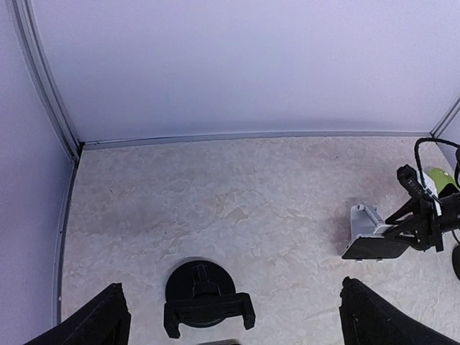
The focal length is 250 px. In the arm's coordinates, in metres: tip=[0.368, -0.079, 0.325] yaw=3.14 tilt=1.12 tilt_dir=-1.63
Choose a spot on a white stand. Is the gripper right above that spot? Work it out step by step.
White stand: at (366, 219)
Where the gripper would land: (217, 321)
Error right in the picture ~ 0.282 m
Error up in the picture ~ 0.170 m
Picture right, in the arm's axes = (cos(yaw), sin(yaw)) = (cos(3.14), sin(3.14)) = (-1.000, 0.002)
Picture up, in the arm's axes = (-sin(yaw), cos(yaw)) = (-0.002, -1.000)
Move = error right * picture right + error up * picture up = 0.282 * (-1.000, 0.002) + 0.170 * (-0.002, -1.000) = (-0.282, -0.169) m
New position = tip + move = (0.368, -0.079) + (-0.282, -0.169) = (0.086, -0.248) m
Distance to move = sqrt((-0.282)**2 + (-0.169)**2) = 0.329 m
Lined up (within 0.02 m)? 0.329 >= 0.02, so no
